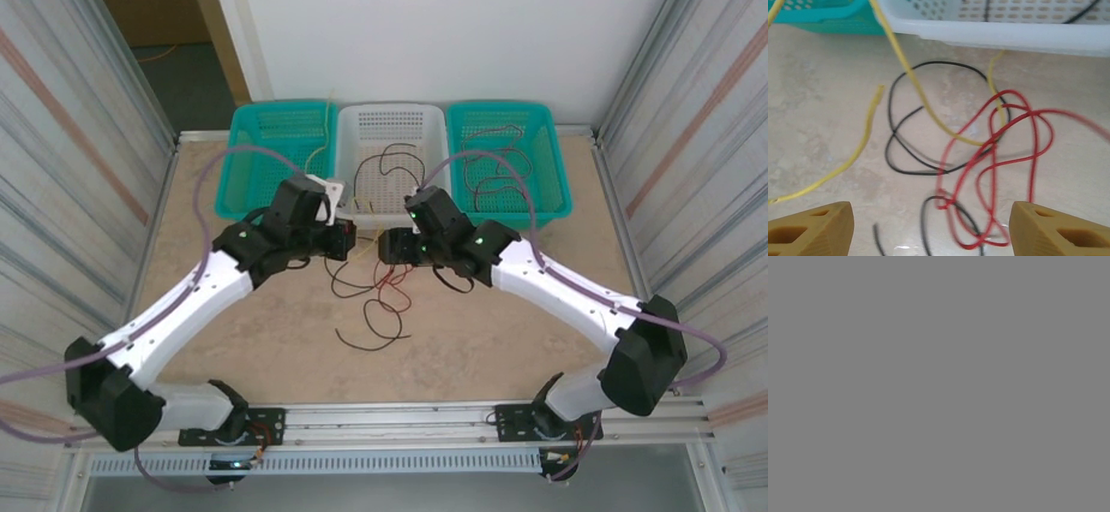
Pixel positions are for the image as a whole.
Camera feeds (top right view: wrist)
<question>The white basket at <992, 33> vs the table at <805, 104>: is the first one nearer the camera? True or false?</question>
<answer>True</answer>
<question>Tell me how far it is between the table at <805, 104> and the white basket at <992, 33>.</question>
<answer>approx 34.1 centimeters</answer>
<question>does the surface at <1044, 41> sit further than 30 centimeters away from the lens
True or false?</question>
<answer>False</answer>
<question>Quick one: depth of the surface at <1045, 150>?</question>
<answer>25.1 centimeters from the camera.</answer>
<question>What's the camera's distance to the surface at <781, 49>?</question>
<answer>44.2 centimeters or so.</answer>
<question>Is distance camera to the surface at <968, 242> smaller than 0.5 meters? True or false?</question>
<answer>True</answer>
